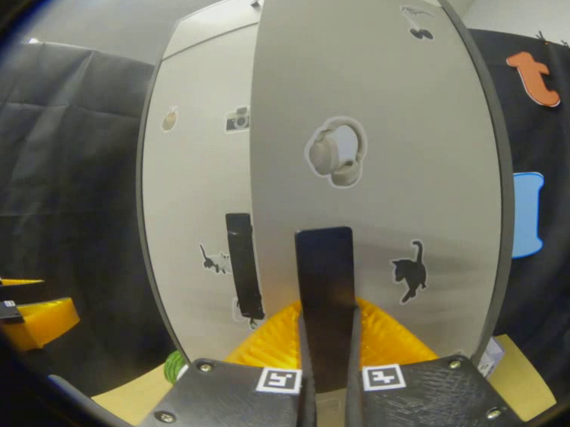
Is it the point at (512, 95) or the point at (404, 347) that's closer to the camera?
a) the point at (512, 95)
b) the point at (404, 347)
Answer: b) the point at (404, 347)
Can you tell how far the point at (384, 343) is from the camera?
a) 9.1 cm
b) 34.4 cm
c) 4.7 cm
d) 17.7 cm
Answer: a) 9.1 cm
Could you estimate how far the point at (245, 358) is from the camera?
a) 4.2 cm
b) 8.8 cm
c) 0.9 cm
d) 2.0 cm
Answer: b) 8.8 cm
The point at (532, 197) and the point at (508, 108): distance?
a) 78.6 cm
b) 55.8 cm
c) 28.1 cm
d) 39.6 cm
Answer: d) 39.6 cm
Looking at this photo, what's the depth of the point at (524, 124)?
a) 26.7 cm
b) 14.2 cm
c) 50.1 cm
Answer: c) 50.1 cm
